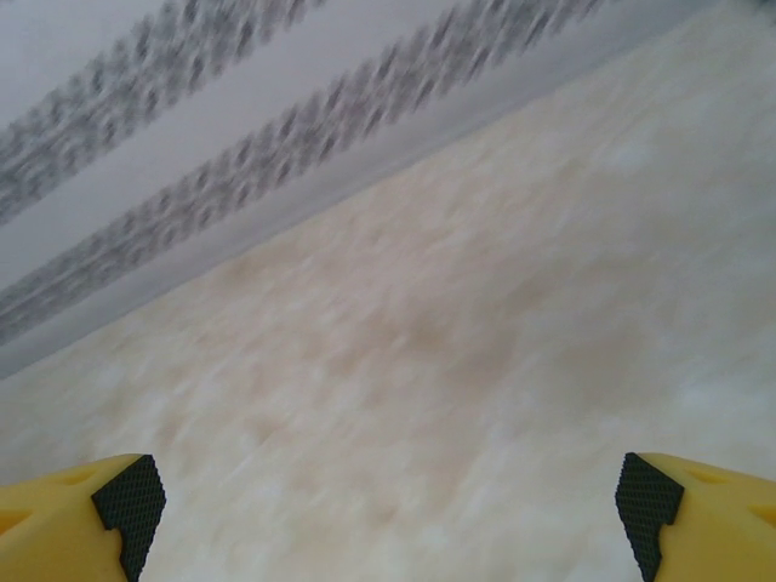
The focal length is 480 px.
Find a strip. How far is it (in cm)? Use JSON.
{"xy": [469, 41], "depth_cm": 44.7}
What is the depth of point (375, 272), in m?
0.447
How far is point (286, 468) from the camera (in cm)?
37.2
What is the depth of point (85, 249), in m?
0.590
